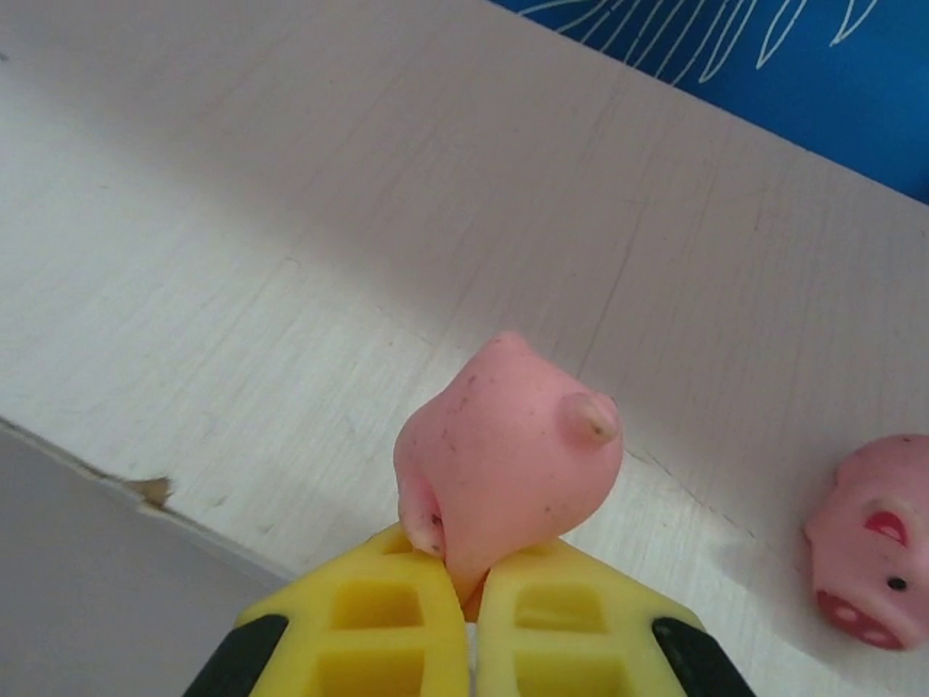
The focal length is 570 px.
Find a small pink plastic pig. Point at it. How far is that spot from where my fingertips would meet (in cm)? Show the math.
Where the fingertips would meet: pixel (469, 552), depth ≈ 9.4 cm
Small pink plastic pig: pixel (868, 533), depth ≈ 11.5 cm
Ahead = object depth - fingertip depth = 11.5 - 9.4 = 2.1 cm
Right of the fingertips ≈ 8.2 cm
Down from the fingertips ≈ 0.4 cm
Total distance = √(ahead² + right² + down²) = √(2.1² + 8.2² + 0.4²) = 8.5 cm
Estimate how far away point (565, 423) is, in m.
0.075
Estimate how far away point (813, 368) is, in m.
0.158
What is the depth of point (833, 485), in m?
0.142
